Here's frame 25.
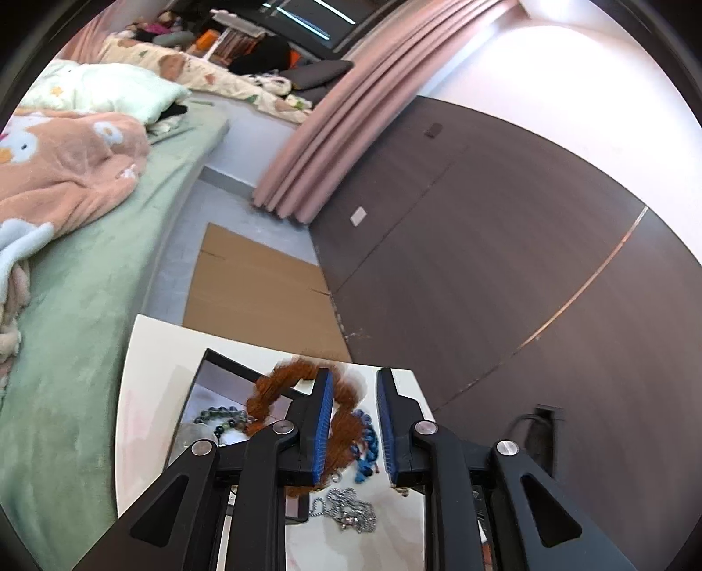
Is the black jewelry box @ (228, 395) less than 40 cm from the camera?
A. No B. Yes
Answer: B
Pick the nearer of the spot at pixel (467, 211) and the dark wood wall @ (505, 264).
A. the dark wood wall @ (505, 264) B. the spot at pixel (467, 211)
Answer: A
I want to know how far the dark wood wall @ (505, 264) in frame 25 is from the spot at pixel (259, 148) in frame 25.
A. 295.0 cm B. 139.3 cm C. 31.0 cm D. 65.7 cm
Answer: B
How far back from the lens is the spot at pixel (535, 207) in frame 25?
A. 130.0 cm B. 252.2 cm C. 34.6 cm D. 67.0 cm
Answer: D
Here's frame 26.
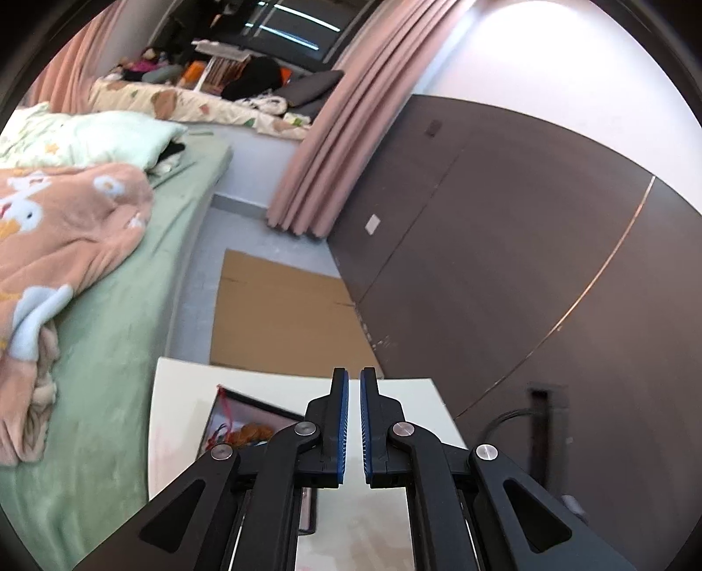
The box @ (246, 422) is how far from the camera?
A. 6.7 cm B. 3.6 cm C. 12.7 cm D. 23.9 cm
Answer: D
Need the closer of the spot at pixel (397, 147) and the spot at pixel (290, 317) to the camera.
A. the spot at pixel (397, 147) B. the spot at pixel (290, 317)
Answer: B
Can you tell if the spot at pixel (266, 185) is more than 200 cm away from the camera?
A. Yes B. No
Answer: B
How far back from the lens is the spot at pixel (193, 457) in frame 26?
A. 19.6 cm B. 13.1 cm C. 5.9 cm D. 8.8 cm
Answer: A
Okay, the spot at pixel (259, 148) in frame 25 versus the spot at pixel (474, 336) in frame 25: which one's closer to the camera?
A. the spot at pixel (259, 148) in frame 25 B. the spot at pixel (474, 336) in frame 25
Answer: B
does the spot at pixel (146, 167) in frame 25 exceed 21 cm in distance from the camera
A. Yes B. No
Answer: A
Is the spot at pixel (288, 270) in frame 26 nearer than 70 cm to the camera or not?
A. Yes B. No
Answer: B
